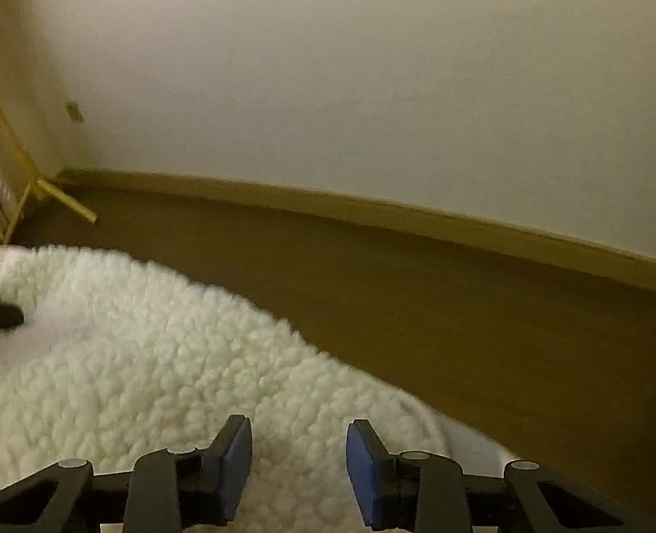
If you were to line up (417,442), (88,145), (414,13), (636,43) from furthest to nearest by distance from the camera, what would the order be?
(88,145) → (414,13) → (636,43) → (417,442)

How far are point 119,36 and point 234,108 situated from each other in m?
0.43

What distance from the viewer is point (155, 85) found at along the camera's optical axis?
4.381 ft

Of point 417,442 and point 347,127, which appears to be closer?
point 417,442

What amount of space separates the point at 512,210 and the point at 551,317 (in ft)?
0.85

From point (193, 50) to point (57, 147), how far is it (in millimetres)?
957

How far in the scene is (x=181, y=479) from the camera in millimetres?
86

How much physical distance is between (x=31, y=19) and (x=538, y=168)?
1609 millimetres

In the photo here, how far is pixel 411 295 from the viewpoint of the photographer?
3.678 ft

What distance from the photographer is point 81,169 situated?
1.80m

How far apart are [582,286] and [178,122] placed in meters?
1.18

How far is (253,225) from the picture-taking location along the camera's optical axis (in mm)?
1424

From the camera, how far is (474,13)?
0.83 metres

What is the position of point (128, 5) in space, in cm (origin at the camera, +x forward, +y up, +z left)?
(116.0, 73.1, 52.6)

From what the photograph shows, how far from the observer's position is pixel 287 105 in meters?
1.20

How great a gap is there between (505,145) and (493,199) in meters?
0.15

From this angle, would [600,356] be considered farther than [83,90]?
No

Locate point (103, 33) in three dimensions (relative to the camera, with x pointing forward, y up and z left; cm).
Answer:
(126.4, 70.8, 64.4)

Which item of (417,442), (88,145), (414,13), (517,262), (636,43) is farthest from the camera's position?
(88,145)

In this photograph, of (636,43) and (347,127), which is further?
(347,127)

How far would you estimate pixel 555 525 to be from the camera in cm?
6.3

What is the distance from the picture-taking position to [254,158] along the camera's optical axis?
1.37 meters

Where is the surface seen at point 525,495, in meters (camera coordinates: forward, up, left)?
(0.074, -0.038, -0.034)
